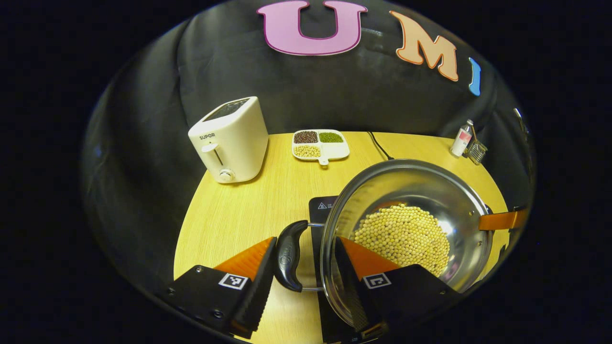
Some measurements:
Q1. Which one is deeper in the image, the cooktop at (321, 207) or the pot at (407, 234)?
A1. The cooktop, I'd say.

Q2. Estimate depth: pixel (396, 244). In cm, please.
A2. Pixel (396, 244) sits about 16.0 cm away.

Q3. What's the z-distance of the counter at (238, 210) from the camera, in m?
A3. The counter at (238, 210) sits about 0.275 m away.

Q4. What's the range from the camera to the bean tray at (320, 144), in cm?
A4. It's about 40.5 cm away.

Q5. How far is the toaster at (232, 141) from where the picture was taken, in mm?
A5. About 231 mm from the camera.

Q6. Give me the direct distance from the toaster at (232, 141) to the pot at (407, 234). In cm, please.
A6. The distance is about 31.8 cm.

